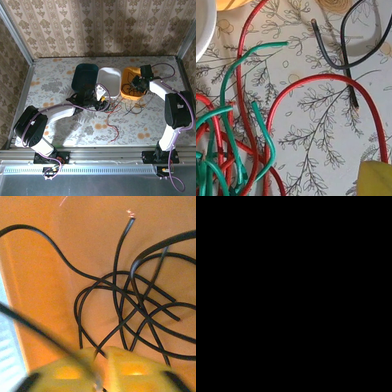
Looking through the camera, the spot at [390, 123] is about 9.9 inches away.
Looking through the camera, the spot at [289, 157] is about 8.4 inches away.
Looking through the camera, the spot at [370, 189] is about 3.5 inches away.
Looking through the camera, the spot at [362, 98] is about 9.9 inches away.
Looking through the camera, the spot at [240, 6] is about 9.2 inches away.
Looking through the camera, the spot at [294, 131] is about 8.7 inches away.
